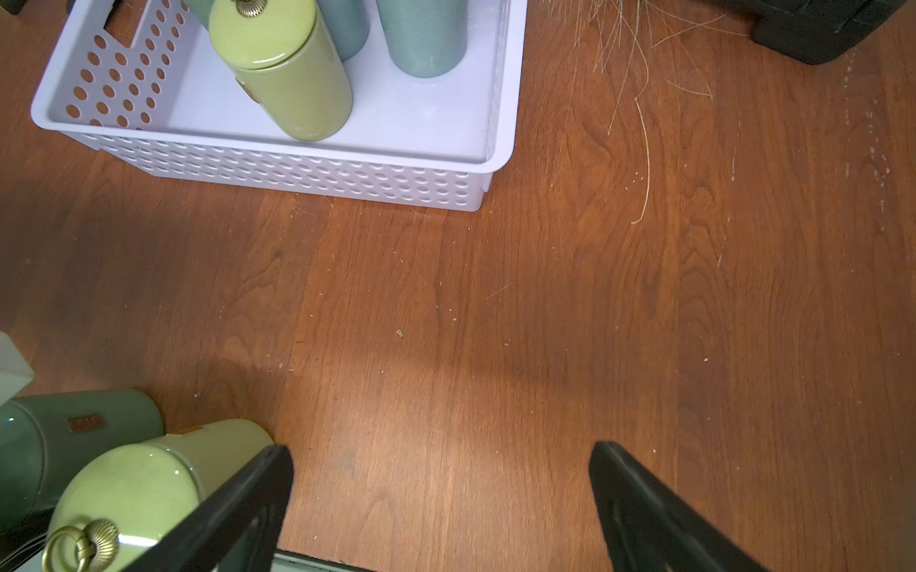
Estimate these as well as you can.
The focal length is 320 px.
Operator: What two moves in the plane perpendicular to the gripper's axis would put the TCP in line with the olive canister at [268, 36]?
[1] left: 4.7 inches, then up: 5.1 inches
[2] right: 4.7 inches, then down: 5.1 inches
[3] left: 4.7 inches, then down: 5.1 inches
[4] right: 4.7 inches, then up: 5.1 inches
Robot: 1
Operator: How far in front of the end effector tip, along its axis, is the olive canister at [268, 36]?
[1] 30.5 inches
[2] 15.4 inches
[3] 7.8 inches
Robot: 3
